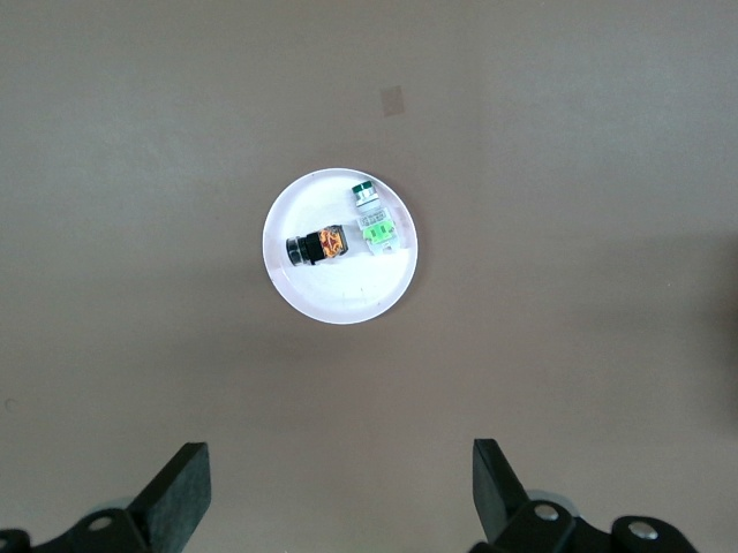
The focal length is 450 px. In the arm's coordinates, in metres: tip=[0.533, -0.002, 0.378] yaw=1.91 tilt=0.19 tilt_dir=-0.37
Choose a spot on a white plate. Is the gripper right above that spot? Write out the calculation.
White plate: at (349, 288)
Going straight down, the gripper lands at: (402, 261)
Gap right in the picture ≈ -0.065 m
Gap up in the picture ≈ -0.034 m
Picture right, in the arm's axes = (cos(yaw), sin(yaw)) = (cos(1.91), sin(1.91)) = (-0.333, 0.943)
Picture up, in the arm's axes = (-sin(yaw), cos(yaw)) = (-0.943, -0.333)
Move = gap right · picture right + gap up · picture up = -0.065 · (-0.333, 0.943) + (-0.034) · (-0.943, -0.333) = (0.054, -0.050) m
Target = tip + move = (0.533, -0.002) + (0.054, -0.050) = (0.587, -0.052) m
Length of the move = √(0.054² + (-0.050)²) = 0.074 m
Lined up (within 0.02 m)? 0.074 ≥ 0.02, so no
